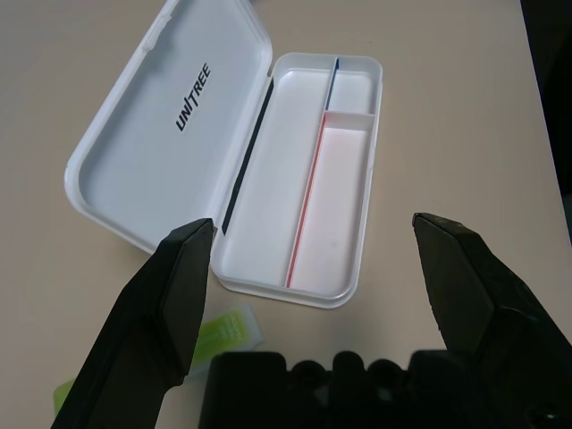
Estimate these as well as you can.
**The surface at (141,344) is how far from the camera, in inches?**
Around 3.0 inches.

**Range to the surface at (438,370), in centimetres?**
Around 6.2 centimetres.

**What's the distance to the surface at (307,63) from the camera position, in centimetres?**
Around 28.9 centimetres.

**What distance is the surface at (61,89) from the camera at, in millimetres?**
Around 307 millimetres.

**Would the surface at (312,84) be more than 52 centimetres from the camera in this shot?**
No.

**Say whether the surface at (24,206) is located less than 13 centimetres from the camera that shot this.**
No.

